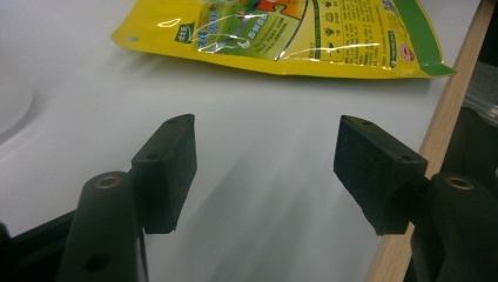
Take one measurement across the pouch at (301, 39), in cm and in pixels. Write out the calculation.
Actual span ≈ 21.0 cm
Edge pixels: (113, 39), (437, 39)
Span in pixels = 437 - 113 = 324 px
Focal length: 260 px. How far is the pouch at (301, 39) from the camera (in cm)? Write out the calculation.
Distance = focal length * actual span / span in pixels = 260 * 21.0 / 324 = 16.9 cm
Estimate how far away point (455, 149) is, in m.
0.144
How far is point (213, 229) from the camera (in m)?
0.113
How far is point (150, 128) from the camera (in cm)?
13.8
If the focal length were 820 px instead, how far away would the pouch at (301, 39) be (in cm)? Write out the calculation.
Distance = focal length * actual span / span in pixels = 820 * 21.0 / 324 = 53.1 cm
